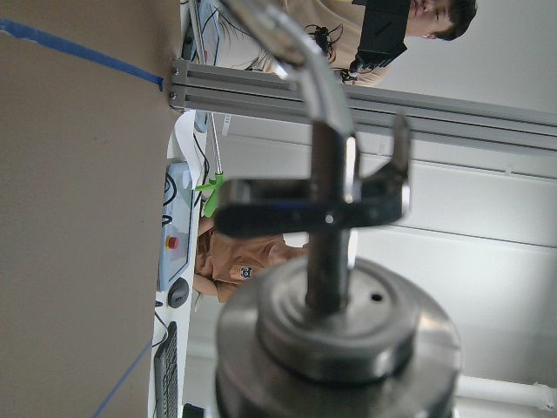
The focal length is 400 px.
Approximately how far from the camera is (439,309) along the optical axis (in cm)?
17.0

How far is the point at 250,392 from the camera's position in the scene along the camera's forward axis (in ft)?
0.444

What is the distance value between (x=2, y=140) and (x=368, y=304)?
0.256 metres

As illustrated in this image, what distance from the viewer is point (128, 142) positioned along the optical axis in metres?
0.458

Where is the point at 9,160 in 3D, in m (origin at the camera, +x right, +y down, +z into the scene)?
(-0.184, -0.032, 0.273)

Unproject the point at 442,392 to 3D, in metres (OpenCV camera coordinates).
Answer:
(0.054, 0.061, 0.133)

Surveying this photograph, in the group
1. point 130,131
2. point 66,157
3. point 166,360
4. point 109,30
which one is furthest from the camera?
point 166,360

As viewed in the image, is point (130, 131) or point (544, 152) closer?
point (130, 131)

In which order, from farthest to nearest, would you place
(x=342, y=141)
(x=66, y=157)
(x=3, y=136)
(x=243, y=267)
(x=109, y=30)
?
(x=243, y=267) → (x=109, y=30) → (x=66, y=157) → (x=3, y=136) → (x=342, y=141)

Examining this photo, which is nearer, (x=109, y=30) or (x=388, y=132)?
(x=109, y=30)

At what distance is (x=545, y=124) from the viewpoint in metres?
0.537

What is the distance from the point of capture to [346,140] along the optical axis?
14.0 centimetres

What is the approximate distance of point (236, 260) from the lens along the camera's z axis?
207.2 centimetres

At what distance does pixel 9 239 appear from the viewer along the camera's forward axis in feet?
0.932

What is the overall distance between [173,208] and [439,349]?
33.04 inches

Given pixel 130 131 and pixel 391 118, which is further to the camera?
pixel 391 118

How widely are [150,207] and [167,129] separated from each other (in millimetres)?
116

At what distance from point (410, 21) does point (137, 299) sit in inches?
53.60

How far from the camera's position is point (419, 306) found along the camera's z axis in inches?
6.40

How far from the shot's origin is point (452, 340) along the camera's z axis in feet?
0.508

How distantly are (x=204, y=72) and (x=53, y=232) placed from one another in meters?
0.308

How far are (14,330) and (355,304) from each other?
0.278 m

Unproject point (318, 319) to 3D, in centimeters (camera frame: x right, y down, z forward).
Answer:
(1.5, 4.2, 15.1)
